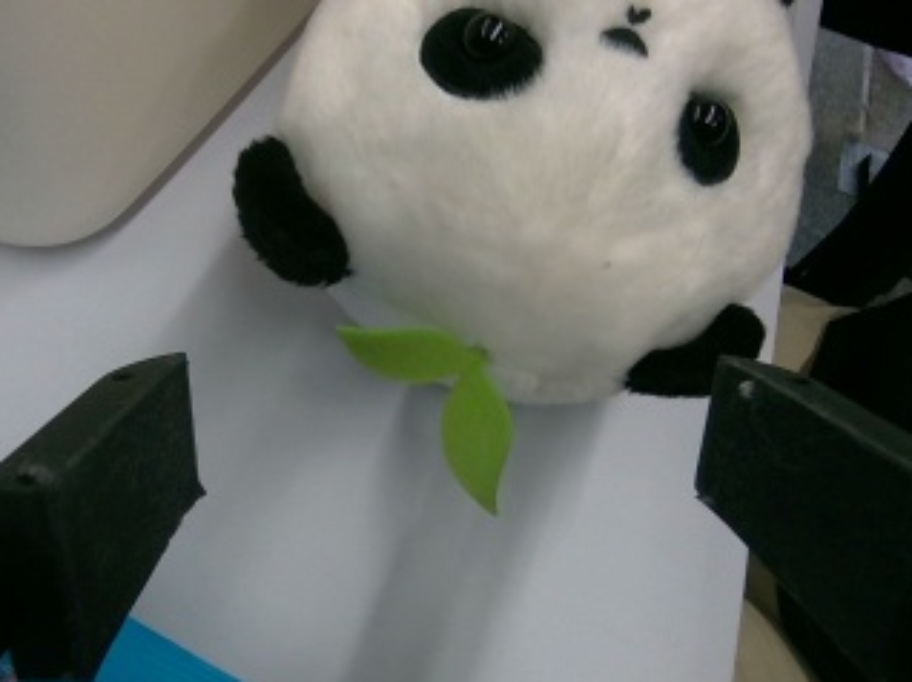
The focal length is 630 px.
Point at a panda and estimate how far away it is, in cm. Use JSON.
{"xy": [546, 184], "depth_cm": 12.1}
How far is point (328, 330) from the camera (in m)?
0.203
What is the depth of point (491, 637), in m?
0.168
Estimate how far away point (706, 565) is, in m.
0.186
